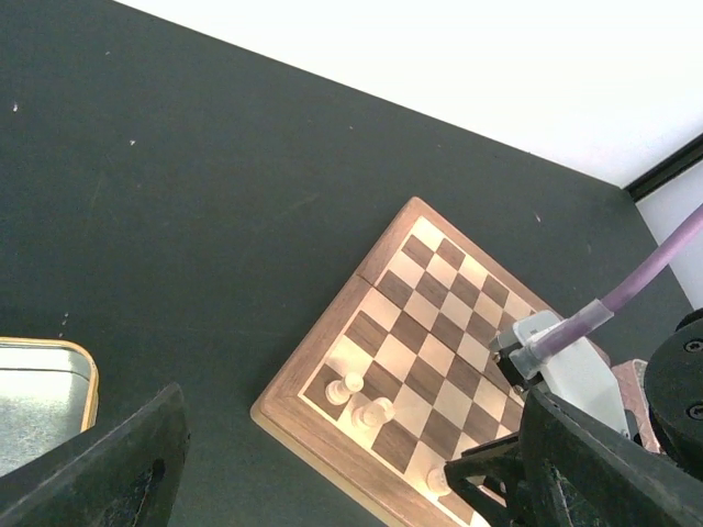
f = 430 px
Is the board located at (411, 324) positioned less than 8.7 in from the arm's fingertips? (Y/N)

N.

how far left or right do the fingers have to go to be in line with the grey tray located at (47, 376)

7.2 in left.

